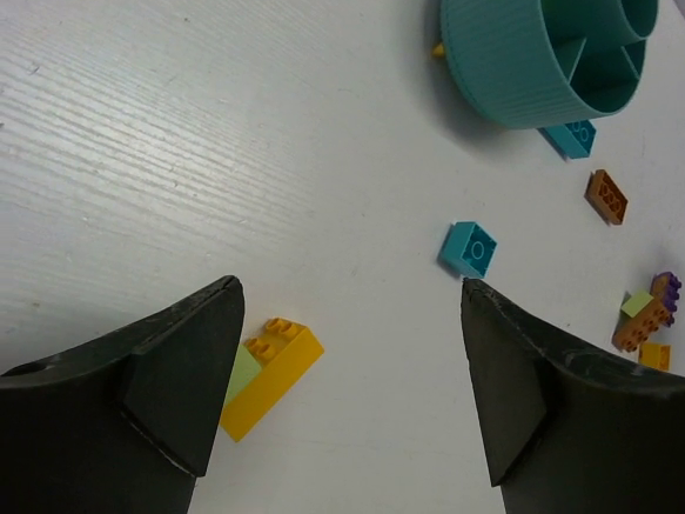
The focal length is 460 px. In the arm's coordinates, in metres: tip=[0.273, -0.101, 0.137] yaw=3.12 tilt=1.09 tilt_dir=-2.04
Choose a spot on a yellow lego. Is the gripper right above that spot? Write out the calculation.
Yellow lego: pixel (286, 349)
Where the gripper would land: (209, 274)
Gap right in the picture ≈ 0.030 m
Gap up in the picture ≈ -0.039 m
Picture right, in the arm's axes = (cos(yaw), sin(yaw)) = (cos(3.12), sin(3.12)) = (-1.000, 0.022)
Picture up, in the arm's axes = (-sin(yaw), cos(yaw)) = (-0.022, -1.000)
Move = gap right × picture right + gap up × picture up = 0.030 × (-1.000, 0.022) + (-0.039) × (-0.022, -1.000) = (-0.029, 0.040) m
Target = tip + move = (0.273, -0.101) + (-0.029, 0.040) = (0.244, -0.061) m
Length of the move = √((-0.029)² + 0.040²) = 0.049 m
Lined up (within 0.02 m)? 0.049 ≥ 0.02, so no
